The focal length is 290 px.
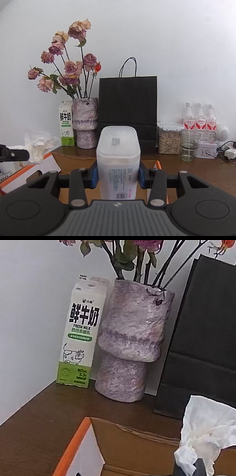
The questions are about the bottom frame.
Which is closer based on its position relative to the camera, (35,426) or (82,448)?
(82,448)

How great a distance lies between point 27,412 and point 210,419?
1.256ft

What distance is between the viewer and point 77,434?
11.97 inches

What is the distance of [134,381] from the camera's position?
0.587 m

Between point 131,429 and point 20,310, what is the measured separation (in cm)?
51.0

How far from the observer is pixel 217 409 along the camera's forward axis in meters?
0.165

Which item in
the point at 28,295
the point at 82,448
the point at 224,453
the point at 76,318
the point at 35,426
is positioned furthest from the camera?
the point at 28,295

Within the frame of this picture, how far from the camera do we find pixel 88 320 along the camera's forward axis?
1.924ft

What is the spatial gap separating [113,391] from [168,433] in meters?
0.150

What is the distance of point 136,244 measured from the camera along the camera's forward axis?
17.68 inches

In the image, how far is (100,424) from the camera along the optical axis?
1.137ft

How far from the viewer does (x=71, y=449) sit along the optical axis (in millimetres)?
274

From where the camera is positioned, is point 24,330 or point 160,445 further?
point 24,330

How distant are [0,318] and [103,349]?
0.353 metres

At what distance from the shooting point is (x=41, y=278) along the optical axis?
0.690m

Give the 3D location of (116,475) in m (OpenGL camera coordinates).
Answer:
(-0.007, -0.149, -0.350)

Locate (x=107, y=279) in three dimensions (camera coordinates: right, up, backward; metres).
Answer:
(-0.029, 0.181, -0.652)

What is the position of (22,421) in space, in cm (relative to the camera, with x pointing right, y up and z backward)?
(-15.8, -9.6, -44.1)

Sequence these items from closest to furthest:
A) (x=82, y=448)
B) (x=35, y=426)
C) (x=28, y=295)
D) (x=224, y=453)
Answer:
(x=82, y=448)
(x=224, y=453)
(x=35, y=426)
(x=28, y=295)

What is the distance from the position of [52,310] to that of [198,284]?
0.360m

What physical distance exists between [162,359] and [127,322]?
0.126 meters

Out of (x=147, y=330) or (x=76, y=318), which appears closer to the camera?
(x=147, y=330)

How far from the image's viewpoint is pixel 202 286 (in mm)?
517
